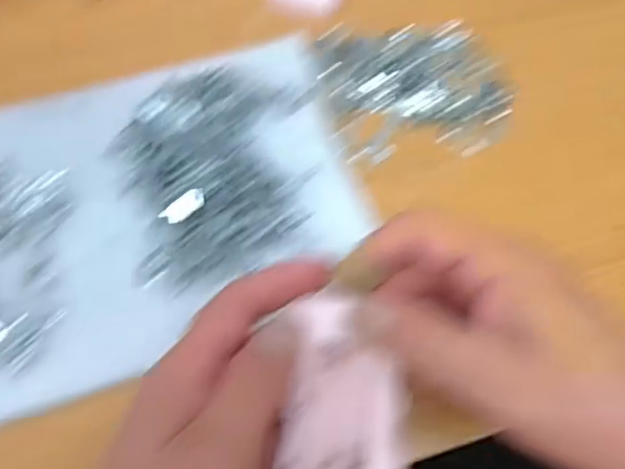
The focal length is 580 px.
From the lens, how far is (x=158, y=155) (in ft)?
1.132

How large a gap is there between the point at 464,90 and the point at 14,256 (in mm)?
290

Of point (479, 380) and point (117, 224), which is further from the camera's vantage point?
point (117, 224)

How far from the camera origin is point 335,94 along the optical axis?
37.9 centimetres

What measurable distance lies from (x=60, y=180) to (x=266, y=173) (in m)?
0.126

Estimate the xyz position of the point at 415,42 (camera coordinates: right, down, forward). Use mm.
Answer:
(71, -133, 390)

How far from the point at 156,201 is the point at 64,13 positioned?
190 millimetres

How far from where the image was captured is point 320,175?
353 millimetres

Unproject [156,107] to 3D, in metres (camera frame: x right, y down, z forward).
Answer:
(-0.096, -0.079, 0.354)

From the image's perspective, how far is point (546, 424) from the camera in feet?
0.700

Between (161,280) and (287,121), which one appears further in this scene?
(287,121)

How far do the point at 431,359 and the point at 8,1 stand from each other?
39.4 cm

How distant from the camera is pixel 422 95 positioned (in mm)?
374

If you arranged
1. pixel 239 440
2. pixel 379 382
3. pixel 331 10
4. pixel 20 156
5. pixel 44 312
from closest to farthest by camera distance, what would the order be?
1. pixel 239 440
2. pixel 379 382
3. pixel 44 312
4. pixel 20 156
5. pixel 331 10

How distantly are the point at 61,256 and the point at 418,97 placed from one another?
238 millimetres

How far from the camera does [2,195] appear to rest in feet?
1.147

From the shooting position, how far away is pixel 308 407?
0.248 metres

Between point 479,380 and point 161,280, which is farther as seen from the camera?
point 161,280

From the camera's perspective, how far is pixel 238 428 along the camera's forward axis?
0.209m

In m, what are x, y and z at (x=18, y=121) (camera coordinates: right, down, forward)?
(-0.183, -0.071, 0.360)

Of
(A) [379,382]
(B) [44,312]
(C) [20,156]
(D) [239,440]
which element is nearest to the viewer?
(D) [239,440]

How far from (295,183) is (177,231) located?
0.240 feet

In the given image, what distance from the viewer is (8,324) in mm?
320
